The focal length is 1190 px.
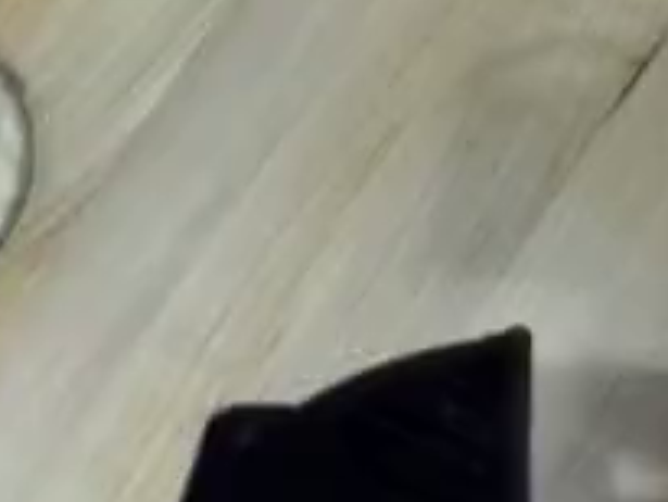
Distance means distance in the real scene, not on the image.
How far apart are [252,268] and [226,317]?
0.72 inches

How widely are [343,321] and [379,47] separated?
95 mm

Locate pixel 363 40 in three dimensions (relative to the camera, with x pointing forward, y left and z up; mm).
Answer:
(412, -11, 72)

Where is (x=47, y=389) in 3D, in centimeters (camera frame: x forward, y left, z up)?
(41.5, 9.3, -4.6)

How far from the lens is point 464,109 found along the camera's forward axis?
395 millimetres

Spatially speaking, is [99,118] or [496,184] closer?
[496,184]

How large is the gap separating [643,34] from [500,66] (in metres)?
0.049

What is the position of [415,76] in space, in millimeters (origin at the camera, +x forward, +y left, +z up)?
(403, -28, 59)

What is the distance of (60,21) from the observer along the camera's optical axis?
44.8 cm

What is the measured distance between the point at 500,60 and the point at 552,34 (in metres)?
0.020

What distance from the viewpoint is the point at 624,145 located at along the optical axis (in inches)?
14.83

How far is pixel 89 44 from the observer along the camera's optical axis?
442 millimetres

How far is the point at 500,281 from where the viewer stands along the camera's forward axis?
378 millimetres

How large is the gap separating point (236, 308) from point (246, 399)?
0.101ft

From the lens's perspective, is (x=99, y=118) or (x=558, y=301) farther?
(x=99, y=118)

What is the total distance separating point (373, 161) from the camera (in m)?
0.401

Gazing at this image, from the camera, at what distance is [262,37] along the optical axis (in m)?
0.423

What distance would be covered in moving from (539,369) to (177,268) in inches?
5.02

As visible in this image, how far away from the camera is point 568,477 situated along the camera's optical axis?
35.8cm

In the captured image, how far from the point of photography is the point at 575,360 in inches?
14.38
